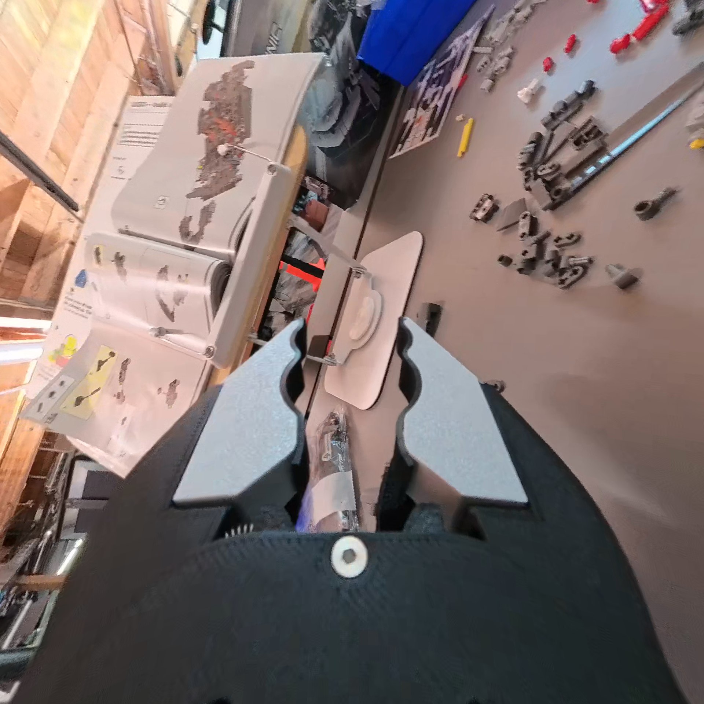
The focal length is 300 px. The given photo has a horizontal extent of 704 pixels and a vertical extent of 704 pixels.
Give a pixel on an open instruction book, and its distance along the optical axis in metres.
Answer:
[183, 198], 0.324 metres

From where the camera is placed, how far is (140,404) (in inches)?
12.68

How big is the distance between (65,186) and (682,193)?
6.424m

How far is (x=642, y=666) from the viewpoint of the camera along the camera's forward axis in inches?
1.63

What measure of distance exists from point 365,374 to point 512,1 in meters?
0.449

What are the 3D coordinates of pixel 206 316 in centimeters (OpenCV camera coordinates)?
(-14.4, -3.5, 29.2)

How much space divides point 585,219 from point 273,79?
35.0 cm

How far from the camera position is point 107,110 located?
446.2 centimetres

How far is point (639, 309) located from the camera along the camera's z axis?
0.489ft

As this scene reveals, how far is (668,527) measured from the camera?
0.391ft

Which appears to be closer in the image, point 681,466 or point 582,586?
point 582,586

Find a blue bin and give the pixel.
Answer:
(403,35)

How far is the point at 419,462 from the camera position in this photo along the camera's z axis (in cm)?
6.9

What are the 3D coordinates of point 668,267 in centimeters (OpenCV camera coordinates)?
(15.4, -4.1, 14.4)

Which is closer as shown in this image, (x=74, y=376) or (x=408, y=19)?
(x=74, y=376)

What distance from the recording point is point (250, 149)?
0.322 metres

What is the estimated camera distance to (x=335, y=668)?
38 millimetres

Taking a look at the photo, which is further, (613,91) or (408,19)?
(408,19)

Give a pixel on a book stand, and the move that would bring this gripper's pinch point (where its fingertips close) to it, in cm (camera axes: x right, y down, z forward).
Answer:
(384, 304), offset (4.1, -4.5, 22.5)

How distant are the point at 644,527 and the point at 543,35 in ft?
1.284
